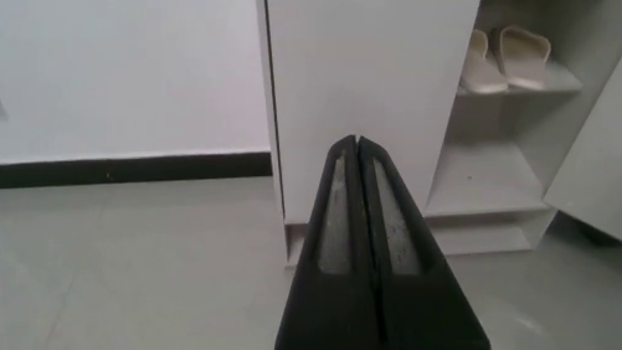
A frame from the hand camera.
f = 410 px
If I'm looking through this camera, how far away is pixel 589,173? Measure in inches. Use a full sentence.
From where the picture was taken, pixel 589,173 is about 22.8 in away.
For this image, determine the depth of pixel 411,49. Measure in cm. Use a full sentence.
The estimated depth of pixel 411,49 from the camera is 43.8 cm.
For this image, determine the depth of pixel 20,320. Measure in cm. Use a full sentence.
The depth of pixel 20,320 is 66.7 cm.
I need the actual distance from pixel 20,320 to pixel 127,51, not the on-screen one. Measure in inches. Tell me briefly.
Straight-line distance, pixel 20,320 to pixel 127,51: 18.5 in.
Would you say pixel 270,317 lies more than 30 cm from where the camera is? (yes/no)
yes
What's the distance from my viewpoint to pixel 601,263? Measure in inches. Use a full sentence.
Pixel 601,263 is at a depth of 28.4 in.
